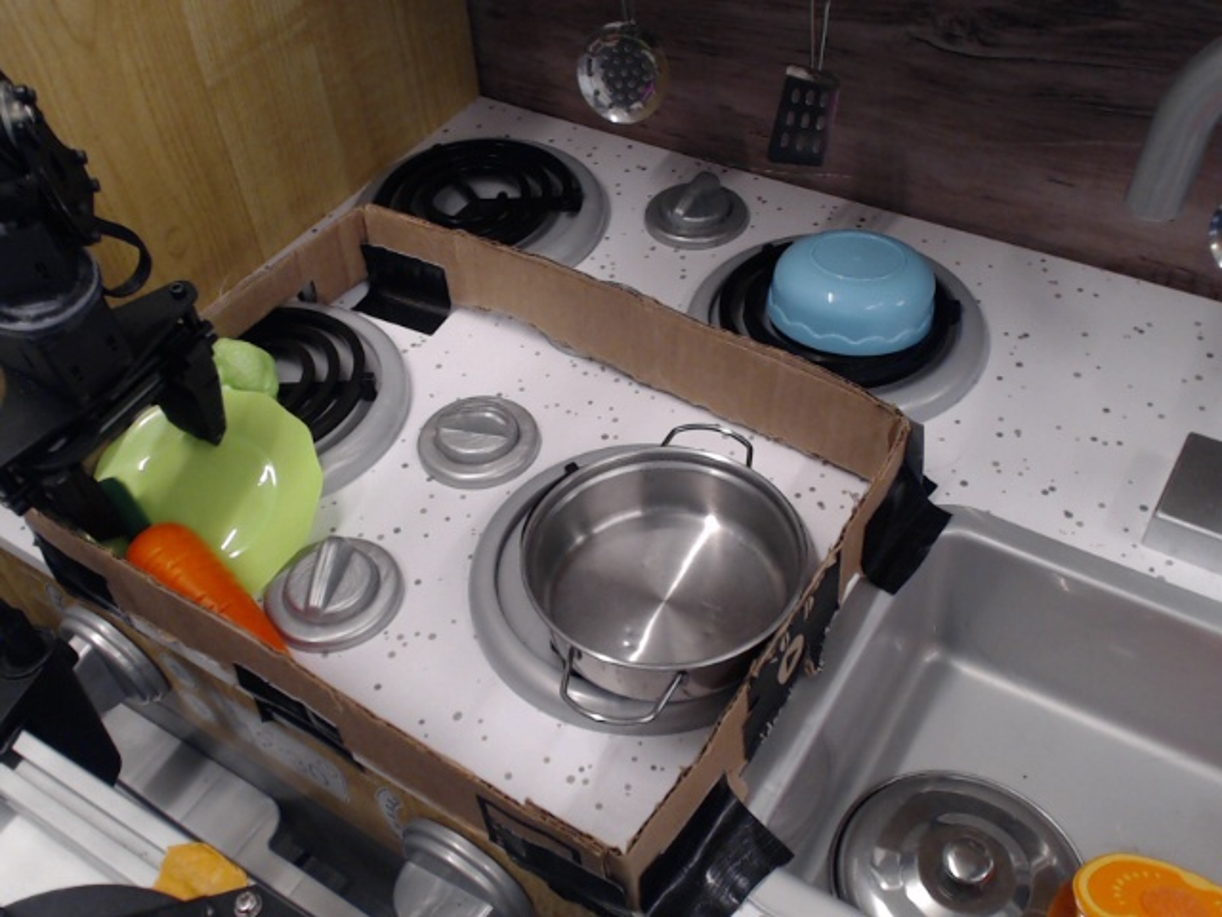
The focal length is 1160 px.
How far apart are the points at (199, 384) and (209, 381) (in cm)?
0.5
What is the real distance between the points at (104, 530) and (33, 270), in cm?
11.7
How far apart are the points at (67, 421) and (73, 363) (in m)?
0.023
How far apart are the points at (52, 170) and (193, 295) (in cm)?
9.9
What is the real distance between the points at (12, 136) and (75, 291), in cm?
6.1
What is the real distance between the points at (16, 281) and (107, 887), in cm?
19.3
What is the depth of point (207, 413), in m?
0.463
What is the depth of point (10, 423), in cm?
40.3
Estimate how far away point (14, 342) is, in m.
0.390
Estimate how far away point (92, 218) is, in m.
0.378
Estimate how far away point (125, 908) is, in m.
0.270
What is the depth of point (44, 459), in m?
0.408
